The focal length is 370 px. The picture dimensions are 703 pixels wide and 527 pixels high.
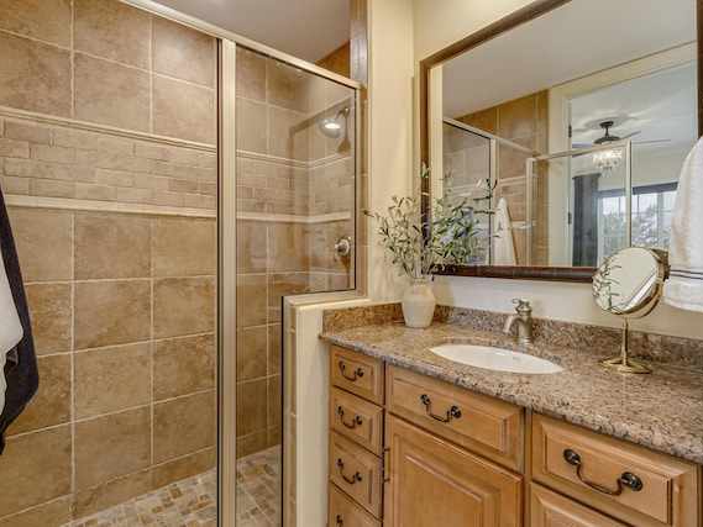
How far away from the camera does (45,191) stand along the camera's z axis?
5.13ft

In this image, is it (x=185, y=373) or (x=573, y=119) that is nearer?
(x=573, y=119)

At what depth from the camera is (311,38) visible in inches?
84.0

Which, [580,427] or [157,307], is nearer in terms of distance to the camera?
[580,427]

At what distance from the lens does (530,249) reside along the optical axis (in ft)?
4.45

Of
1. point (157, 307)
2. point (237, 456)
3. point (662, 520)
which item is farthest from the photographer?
point (157, 307)

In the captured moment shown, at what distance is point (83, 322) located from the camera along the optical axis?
166 cm

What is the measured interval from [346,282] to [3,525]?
1727 mm

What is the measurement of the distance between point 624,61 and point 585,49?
14cm

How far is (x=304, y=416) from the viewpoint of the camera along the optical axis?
1.41 metres

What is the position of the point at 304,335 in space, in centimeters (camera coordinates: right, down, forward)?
(-18, 27, 139)

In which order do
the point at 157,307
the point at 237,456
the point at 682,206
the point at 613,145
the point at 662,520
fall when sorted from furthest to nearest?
the point at 157,307 → the point at 237,456 → the point at 613,145 → the point at 682,206 → the point at 662,520

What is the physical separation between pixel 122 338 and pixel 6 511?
30.7 inches

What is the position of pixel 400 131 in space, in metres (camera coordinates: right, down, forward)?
(0.23, -0.62, 1.72)

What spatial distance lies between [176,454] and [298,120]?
178cm

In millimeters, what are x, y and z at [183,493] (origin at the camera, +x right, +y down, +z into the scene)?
(-843, 1154, 1857)

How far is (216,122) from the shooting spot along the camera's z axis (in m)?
1.33

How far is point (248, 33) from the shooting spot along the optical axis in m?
2.10

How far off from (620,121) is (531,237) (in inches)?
17.4

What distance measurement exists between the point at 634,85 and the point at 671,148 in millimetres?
227

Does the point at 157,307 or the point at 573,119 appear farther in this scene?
the point at 157,307

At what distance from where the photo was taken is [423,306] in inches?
59.7

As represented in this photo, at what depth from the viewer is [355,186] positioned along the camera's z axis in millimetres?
1655
